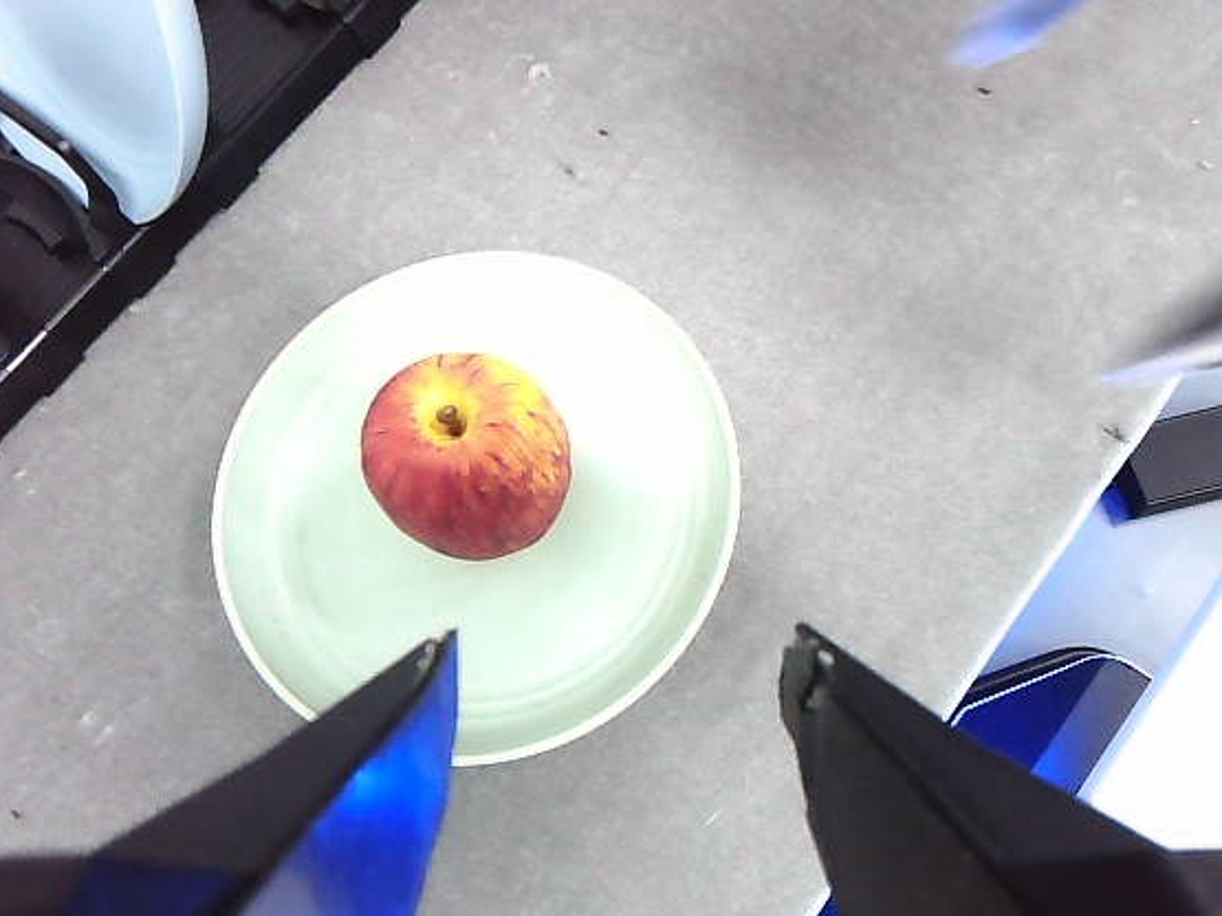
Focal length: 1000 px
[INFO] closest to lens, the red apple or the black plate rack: The red apple
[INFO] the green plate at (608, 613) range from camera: 37cm
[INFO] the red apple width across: 7cm
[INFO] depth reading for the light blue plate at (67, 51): 43cm
